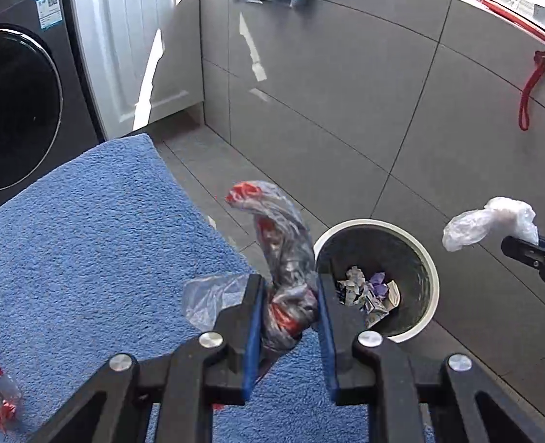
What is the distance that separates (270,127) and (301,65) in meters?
0.257

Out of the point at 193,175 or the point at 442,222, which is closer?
the point at 442,222

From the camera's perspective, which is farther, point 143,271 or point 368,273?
point 368,273

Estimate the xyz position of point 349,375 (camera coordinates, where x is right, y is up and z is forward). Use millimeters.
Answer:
(19, -40, 68)

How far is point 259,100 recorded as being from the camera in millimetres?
824

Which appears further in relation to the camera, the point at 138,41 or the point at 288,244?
the point at 138,41

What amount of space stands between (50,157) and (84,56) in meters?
0.321

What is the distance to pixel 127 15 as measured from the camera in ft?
2.128

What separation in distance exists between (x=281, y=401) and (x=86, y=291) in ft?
0.640

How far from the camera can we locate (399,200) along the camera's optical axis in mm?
621

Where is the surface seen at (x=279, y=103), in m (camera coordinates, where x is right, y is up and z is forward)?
(0.016, 0.319, 0.765)

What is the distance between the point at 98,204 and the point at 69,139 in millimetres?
666

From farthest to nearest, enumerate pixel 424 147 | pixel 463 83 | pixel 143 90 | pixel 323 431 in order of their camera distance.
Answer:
pixel 143 90
pixel 424 147
pixel 463 83
pixel 323 431

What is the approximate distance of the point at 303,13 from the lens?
0.528 metres

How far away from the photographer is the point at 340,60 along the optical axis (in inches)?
21.04

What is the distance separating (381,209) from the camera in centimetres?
67.7

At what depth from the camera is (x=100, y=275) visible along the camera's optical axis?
247 mm

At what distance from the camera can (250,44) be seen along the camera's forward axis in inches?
28.12

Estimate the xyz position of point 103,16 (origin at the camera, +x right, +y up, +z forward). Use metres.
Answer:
(-0.496, 0.570, 0.600)

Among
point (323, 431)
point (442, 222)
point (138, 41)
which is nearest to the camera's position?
point (323, 431)

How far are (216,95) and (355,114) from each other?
607mm

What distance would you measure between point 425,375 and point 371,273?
0.612 m

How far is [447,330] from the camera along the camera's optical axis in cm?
68.2
